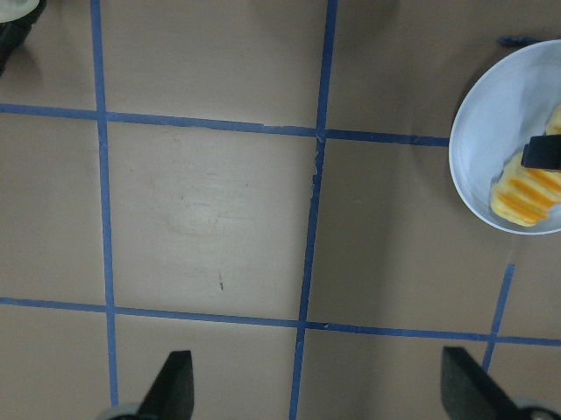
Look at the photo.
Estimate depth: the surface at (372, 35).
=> In this image, the depth of the surface at (372, 35) is roughly 41.5 centimetres.
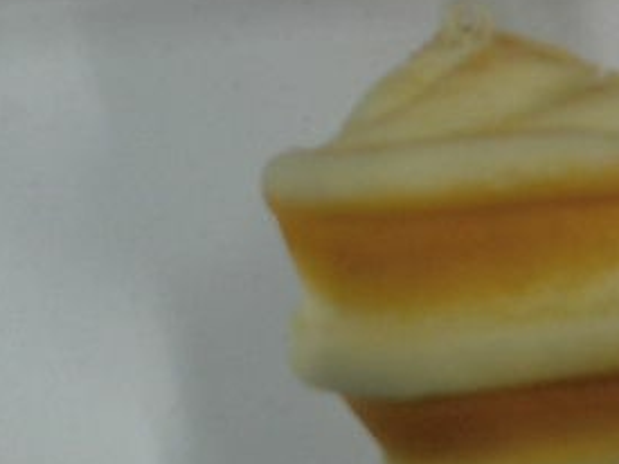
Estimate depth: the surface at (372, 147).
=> In this image, the depth of the surface at (372, 147) is roughly 10.9 centimetres.
